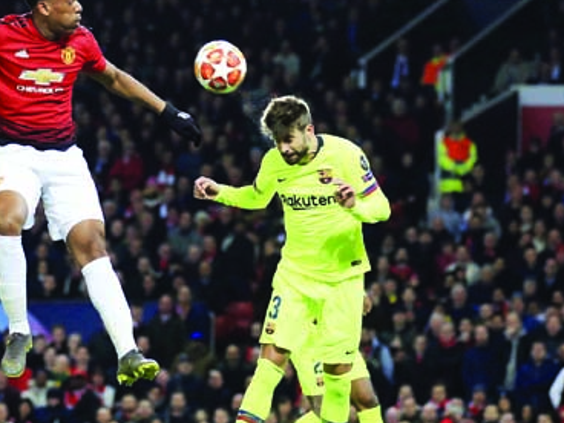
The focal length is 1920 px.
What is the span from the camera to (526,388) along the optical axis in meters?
21.8

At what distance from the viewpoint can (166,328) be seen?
24460mm

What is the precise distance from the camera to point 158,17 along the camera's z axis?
107 ft

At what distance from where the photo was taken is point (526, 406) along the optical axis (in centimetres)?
2125

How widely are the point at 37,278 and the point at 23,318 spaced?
1424 cm

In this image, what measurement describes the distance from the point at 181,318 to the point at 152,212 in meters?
3.21

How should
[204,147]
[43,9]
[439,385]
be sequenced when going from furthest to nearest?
[204,147]
[439,385]
[43,9]

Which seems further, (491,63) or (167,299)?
(491,63)

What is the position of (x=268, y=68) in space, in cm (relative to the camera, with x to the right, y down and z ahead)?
(-21, -226, 3042)

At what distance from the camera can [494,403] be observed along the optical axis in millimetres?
22288

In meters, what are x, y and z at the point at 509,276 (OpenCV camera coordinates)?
(2.85, 0.82, 24.19)

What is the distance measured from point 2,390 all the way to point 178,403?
2.53 metres

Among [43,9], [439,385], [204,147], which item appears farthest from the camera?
[204,147]

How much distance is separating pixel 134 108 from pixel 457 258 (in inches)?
312

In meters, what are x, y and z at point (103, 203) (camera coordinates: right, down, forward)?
(-2.61, -0.12, 28.09)

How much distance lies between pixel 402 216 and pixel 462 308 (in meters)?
3.37

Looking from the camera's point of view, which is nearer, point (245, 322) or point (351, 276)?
point (351, 276)

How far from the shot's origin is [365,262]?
13.4m

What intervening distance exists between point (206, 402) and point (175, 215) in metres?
4.93

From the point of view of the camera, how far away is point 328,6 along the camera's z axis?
32128mm

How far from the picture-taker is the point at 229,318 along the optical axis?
25.1 meters

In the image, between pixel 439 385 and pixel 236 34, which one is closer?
pixel 439 385

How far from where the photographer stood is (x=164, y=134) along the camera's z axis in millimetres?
29677
